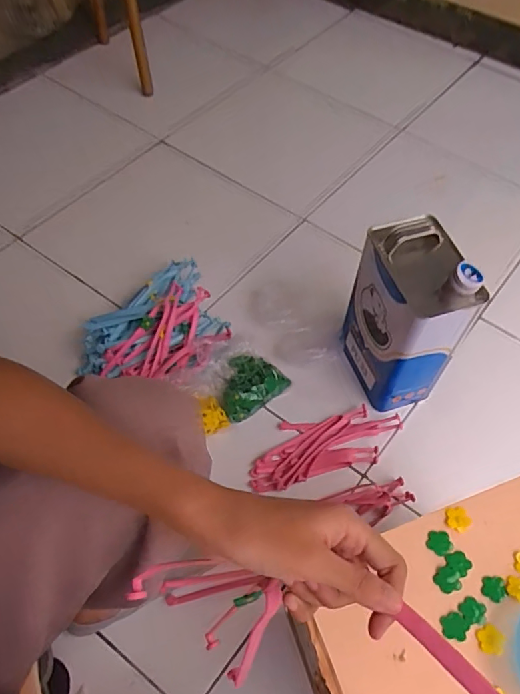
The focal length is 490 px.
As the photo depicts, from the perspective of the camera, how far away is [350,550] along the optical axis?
0.839ft

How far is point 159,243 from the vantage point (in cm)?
101.7

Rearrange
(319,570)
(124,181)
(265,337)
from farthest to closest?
1. (124,181)
2. (265,337)
3. (319,570)

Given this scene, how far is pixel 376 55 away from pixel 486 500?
4.116 ft

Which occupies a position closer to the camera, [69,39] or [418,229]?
[418,229]

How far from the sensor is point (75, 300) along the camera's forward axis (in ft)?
3.03

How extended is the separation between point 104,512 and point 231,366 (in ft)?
1.49

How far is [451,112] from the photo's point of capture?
4.135 ft

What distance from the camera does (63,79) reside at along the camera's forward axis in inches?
46.78

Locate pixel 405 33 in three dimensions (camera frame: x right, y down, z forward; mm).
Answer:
(374, -779, 1375)

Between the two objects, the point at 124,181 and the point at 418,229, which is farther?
the point at 124,181

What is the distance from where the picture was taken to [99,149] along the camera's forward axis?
1204 mm

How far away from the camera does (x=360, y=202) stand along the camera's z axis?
110.8 cm

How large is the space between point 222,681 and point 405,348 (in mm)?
487

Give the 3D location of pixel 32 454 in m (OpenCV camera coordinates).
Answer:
(-0.133, 0.064, 0.286)

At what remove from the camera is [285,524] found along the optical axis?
245mm

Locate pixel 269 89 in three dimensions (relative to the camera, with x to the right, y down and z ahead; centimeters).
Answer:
(2.5, -59.3, 126.6)

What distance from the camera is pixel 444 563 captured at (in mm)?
422

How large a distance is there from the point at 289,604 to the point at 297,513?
54 millimetres

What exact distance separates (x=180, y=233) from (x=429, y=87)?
0.76 meters

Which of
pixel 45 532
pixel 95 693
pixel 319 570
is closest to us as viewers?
pixel 319 570

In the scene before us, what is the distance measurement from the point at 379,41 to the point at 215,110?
19.60 inches

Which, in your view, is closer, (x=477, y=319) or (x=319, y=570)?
(x=319, y=570)
